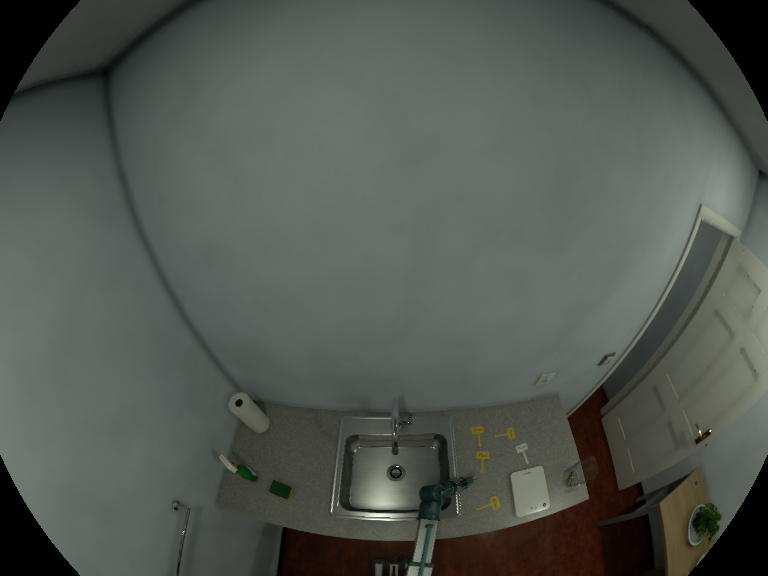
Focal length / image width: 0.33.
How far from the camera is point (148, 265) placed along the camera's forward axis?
0.582 meters

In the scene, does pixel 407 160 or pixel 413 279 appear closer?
pixel 407 160

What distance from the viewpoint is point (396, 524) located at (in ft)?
2.241

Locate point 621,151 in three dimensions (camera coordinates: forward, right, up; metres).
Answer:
(0.362, 0.596, 0.342)

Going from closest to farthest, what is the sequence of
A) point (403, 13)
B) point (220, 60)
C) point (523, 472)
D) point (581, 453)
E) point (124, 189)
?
point (403, 13), point (220, 60), point (124, 189), point (523, 472), point (581, 453)

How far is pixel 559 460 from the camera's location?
0.781m

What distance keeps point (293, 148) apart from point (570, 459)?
5.158 feet

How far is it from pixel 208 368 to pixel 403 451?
3.315 feet

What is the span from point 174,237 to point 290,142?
1.561 feet

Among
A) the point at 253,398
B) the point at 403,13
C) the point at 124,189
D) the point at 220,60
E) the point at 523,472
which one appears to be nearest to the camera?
the point at 403,13

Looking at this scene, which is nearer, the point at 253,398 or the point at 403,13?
the point at 403,13

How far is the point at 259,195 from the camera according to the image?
0.499m

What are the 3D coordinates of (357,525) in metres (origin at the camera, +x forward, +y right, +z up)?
(0.682, -0.105, -0.942)

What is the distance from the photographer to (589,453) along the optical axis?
1349mm

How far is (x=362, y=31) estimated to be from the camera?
0.288 m

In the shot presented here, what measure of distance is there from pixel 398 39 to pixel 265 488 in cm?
152.9

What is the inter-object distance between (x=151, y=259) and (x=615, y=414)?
322.7cm

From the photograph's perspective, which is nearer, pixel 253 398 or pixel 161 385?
pixel 161 385

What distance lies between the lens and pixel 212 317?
758mm

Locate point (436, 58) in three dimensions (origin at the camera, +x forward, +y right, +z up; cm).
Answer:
(32.0, 9.6, 42.1)

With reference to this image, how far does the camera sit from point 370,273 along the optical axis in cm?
62.5

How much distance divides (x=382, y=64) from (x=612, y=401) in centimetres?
284.9

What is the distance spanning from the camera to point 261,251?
1.939 ft
